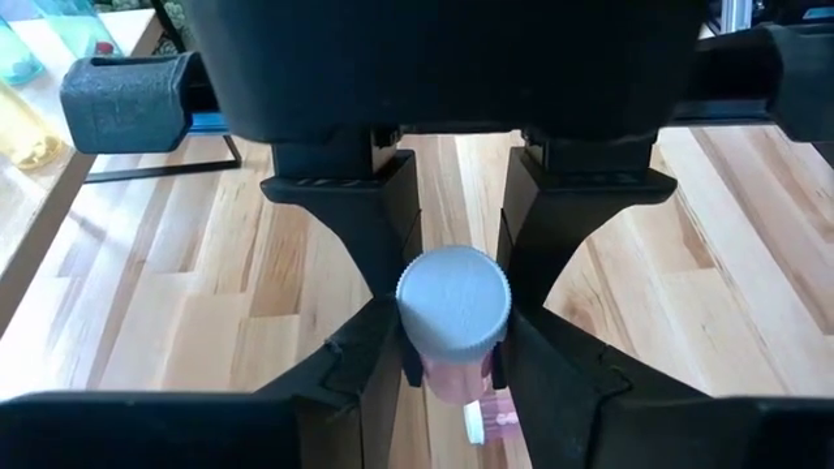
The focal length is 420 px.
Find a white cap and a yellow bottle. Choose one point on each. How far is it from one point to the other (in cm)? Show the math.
White cap: at (452, 288), depth ≈ 9.6 cm
Yellow bottle: at (33, 145), depth ≈ 20.1 cm
Offset in the image plane ≈ 20.1 cm
Depth offset = 20.1 - 9.6 = 10.5 cm
Straight-line distance = √(offset in the image plane² + depth offset²) = √(20.1² + 10.5²) = 22.7 cm
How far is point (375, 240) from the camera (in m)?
0.102
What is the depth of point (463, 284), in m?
0.096
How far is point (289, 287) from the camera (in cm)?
32.2
